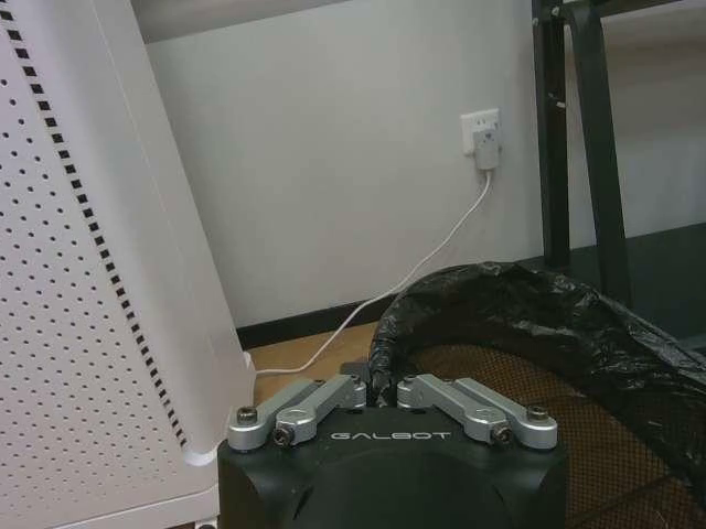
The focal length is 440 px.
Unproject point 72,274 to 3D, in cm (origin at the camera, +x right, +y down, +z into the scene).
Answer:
(-27.5, 0.4, 42.3)

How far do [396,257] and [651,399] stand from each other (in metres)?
0.766

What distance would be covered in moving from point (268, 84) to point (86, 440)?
70.1cm

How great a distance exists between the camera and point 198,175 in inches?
36.27

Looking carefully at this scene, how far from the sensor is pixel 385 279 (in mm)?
1040

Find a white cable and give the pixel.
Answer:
(439, 247)

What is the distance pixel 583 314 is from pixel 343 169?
731 mm

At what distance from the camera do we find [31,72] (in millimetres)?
369

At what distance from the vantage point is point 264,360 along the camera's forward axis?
3.248 feet

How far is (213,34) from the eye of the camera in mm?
836

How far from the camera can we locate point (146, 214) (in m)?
0.473

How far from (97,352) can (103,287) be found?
0.245ft

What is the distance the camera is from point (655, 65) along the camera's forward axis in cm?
92.9

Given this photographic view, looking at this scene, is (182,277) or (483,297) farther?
(182,277)

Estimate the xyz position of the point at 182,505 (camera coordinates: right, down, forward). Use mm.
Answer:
(-210, 289, 530)

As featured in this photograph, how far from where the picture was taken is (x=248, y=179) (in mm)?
933

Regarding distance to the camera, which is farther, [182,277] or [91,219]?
[182,277]

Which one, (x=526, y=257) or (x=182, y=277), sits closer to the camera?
(x=182, y=277)
